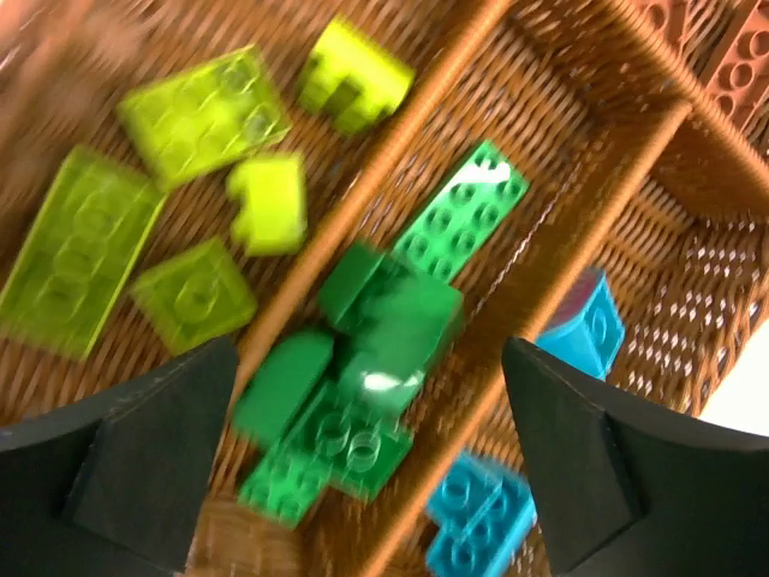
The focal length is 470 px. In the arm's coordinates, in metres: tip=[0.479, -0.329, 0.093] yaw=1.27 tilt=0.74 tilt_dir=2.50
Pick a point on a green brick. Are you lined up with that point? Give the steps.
Green brick: pixel (97, 215)
Spot straight below the gripper: (342, 319)
Gap right in the picture: about -0.083 m
Gap up in the picture: about 0.042 m
Picture right, in the arm's axes = (cos(yaw), sin(yaw)) = (cos(1.27), sin(1.27)) = (0.296, 0.955)
Picture up, in the arm's axes = (-sin(yaw), cos(yaw)) = (-0.955, 0.296)
Move = gap right * picture right + gap up * picture up = -0.083 * (0.296, 0.955) + 0.042 * (-0.955, 0.296) = (-0.065, -0.067) m
New position = tip + move = (0.479, -0.329) + (-0.065, -0.067) = (0.414, -0.396) m
Distance to move = sqrt((-0.065)^2 + (-0.067)^2) = 0.093 m
Lined up (within 0.02 m)? 0.093 >= 0.02, so no
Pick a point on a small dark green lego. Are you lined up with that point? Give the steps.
Small dark green lego: pixel (484, 189)
Spot straight below the gripper: (342, 319)
Gap right in the picture: about 0.068 m
Gap up in the picture: about 0.050 m
Picture right, in the arm's axes = (cos(yaw), sin(yaw)) = (cos(1.27), sin(1.27)) = (0.296, 0.955)
Picture up, in the arm's axes = (-sin(yaw), cos(yaw)) = (-0.955, 0.296)
Move = gap right * picture right + gap up * picture up = 0.068 * (0.296, 0.955) + 0.050 * (-0.955, 0.296) = (-0.028, 0.080) m
New position = tip + move = (0.479, -0.329) + (-0.028, 0.080) = (0.451, -0.249) m
Distance to move = sqrt((-0.028)^2 + 0.080^2) = 0.085 m
Lined up (within 0.02 m)? 0.085 >= 0.02, so no
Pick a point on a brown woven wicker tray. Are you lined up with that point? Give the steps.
Brown woven wicker tray: pixel (650, 191)
Spot straight below the gripper: (342, 319)
Gap right in the picture: about 0.173 m
Gap up in the picture: about 0.050 m
Picture right, in the arm's axes = (cos(yaw), sin(yaw)) = (cos(1.27), sin(1.27)) = (0.296, 0.955)
Picture up, in the arm's axes = (-sin(yaw), cos(yaw)) = (-0.955, 0.296)
Move = gap right * picture right + gap up * picture up = 0.173 * (0.296, 0.955) + 0.050 * (-0.955, 0.296) = (0.003, 0.180) m
New position = tip + move = (0.479, -0.329) + (0.003, 0.180) = (0.482, -0.149) m
Distance to move = sqrt(0.003^2 + 0.180^2) = 0.180 m
Lined up (within 0.02 m)? 0.180 >= 0.02, so no
